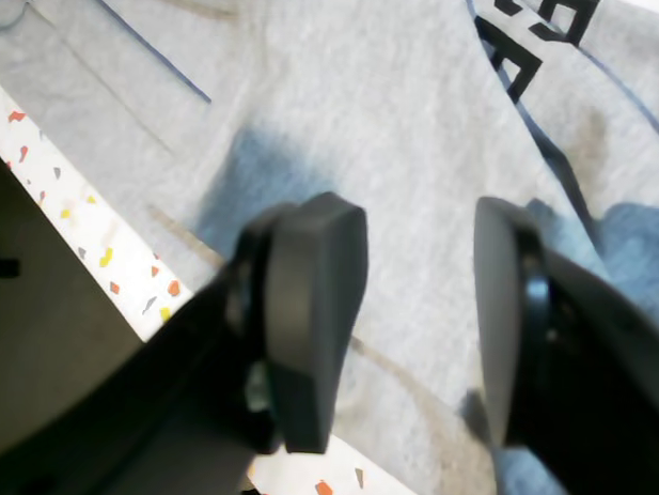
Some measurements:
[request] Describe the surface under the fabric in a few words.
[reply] White surface with colourful terrazzo-like specks
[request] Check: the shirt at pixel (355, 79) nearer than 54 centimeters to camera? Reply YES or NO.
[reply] YES
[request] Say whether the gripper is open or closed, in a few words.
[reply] The gripper is open.
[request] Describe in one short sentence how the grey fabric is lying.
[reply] The grey fabric is spread out with some creases and folds.
